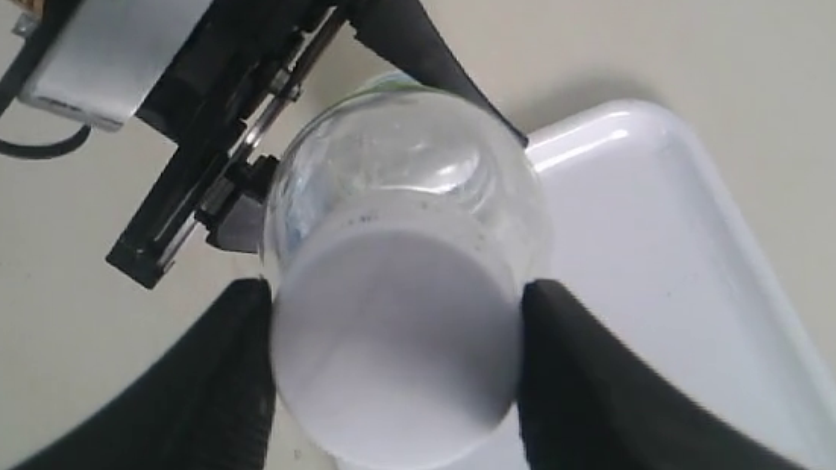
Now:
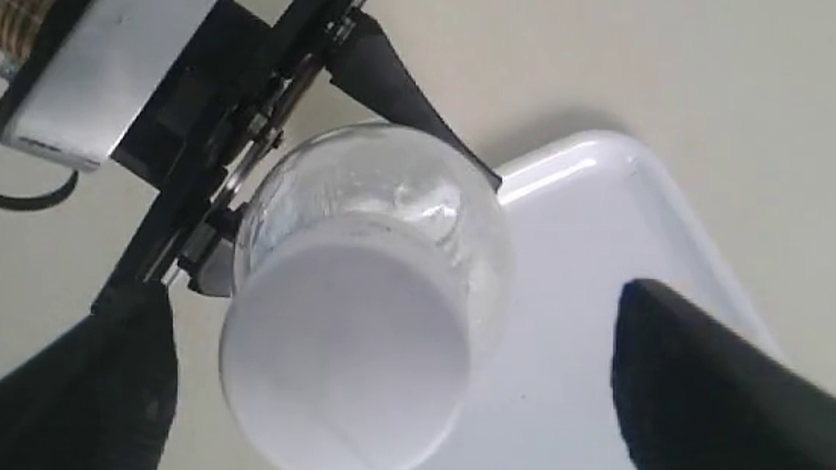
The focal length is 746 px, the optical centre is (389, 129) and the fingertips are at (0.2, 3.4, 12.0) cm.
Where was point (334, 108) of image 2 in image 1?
[353, 67]
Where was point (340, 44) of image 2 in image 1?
out of view
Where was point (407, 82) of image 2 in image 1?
[434, 39]
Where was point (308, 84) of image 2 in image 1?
[330, 38]
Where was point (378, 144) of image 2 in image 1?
[411, 112]
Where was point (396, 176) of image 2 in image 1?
[430, 146]
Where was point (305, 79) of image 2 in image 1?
[327, 34]
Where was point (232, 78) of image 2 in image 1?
[254, 32]
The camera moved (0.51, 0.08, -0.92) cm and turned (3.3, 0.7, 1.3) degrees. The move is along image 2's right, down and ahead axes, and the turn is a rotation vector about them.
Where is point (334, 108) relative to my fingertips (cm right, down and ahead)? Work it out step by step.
Match in image 1: (353, 67)
Lens distortion: small
With the camera's turn undone = (353, 67) rotated by (-3.3, -0.7, -1.3) degrees = (343, 111)
Parallax in x = 343 - 334 = 9 px, too small to triangulate
Depth by eye: about 38.3 cm
Right of the camera = (x - centre x) * depth / focal length = (334 - 389) * 38.3 / 746 = -2.8 cm
Down from the camera = (y - centre y) * depth / focal length = (108 - 129) * 38.3 / 746 = -1.1 cm
From the fingertips = (right, down, depth) - fingertips = (-2.8, -1.1, 38.3) - (0.2, 3.4, 12.0) = (-3.0, -4.5, 26.3) cm
Between the fingers? no
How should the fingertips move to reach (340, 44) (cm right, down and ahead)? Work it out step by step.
Match in image 1: out of view, so can't triangulate
Depth by eye: about 24.3 cm
Right of the camera = (x - centre x) * depth / focal length = (340 - 389) * 24.3 / 746 = -1.6 cm
Down from the camera = (y - centre y) * depth / focal length = (44 - 129) * 24.3 / 746 = -2.8 cm
From the fingertips = (right, down, depth) - fingertips = (-1.6, -2.8, 24.3) - (0.2, 3.4, 12.0) = (-1.8, -6.2, 12.3) cm
Between the fingers? no
